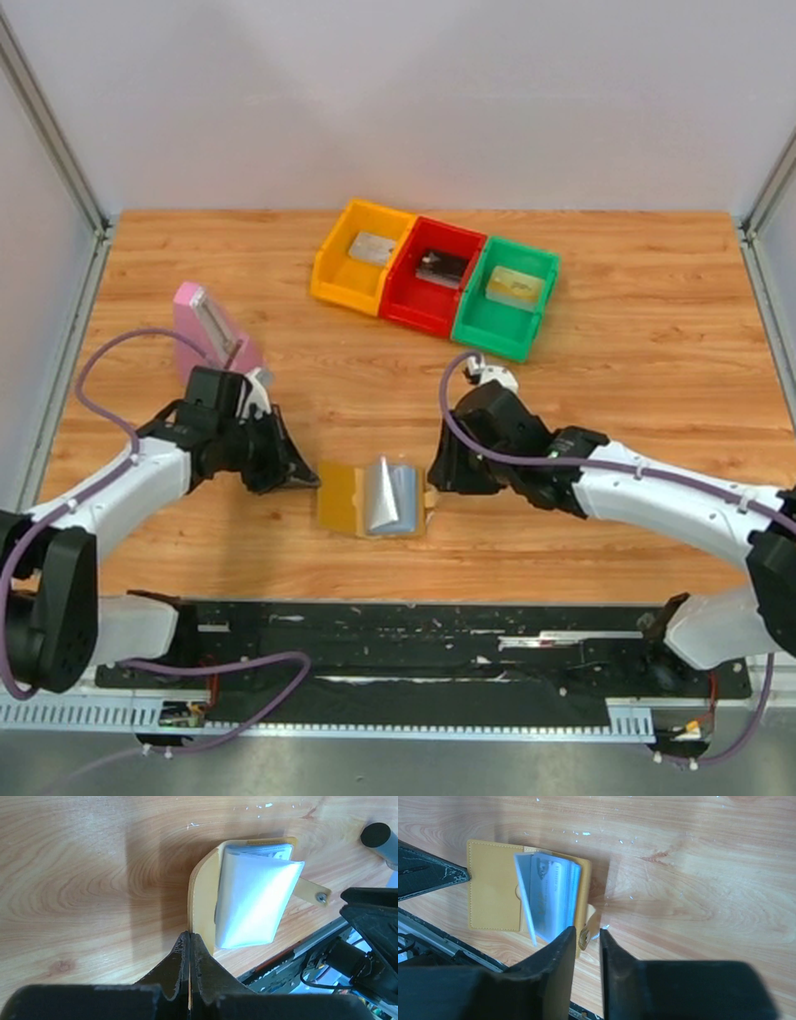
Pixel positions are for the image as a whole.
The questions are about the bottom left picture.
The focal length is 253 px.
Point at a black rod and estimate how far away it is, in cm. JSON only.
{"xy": [387, 844], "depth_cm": 36.0}
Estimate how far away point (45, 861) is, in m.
0.124
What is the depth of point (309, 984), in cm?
52.7
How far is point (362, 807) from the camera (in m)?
0.331
